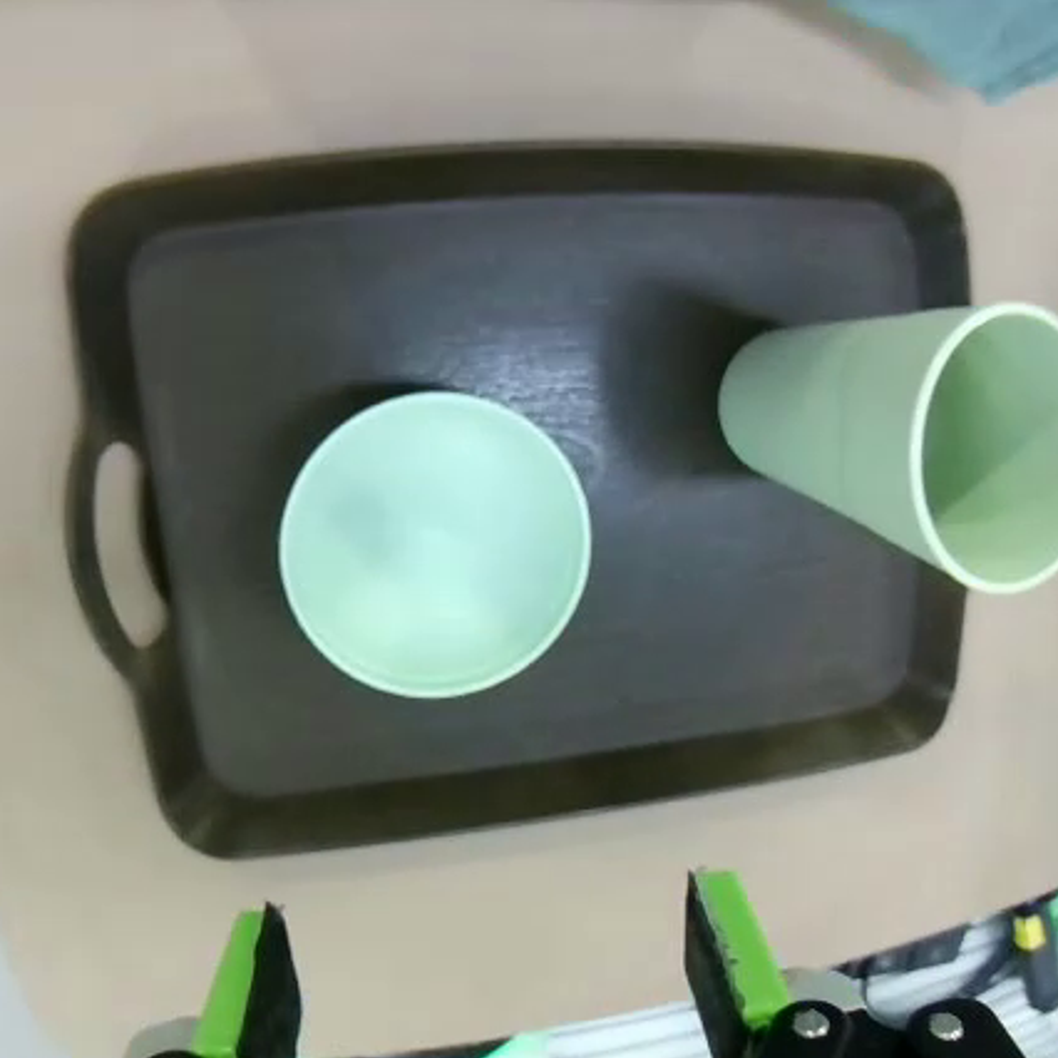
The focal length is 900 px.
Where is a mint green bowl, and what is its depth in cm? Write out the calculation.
Location: (438, 515)
Opposite edges: (325, 655), (544, 436)
Apparent size = √((544 - 325)² + (655 - 436)²) = 310 px
Physical size ≈ 12.3 cm
Depth = focal length × physical size / apparent size = 900 × 12.3 / 310 = 35.7 cm
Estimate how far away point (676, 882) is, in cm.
49.6
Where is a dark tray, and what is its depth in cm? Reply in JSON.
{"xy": [746, 644], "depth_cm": 45.1}
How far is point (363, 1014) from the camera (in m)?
0.475
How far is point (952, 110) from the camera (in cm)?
39.2
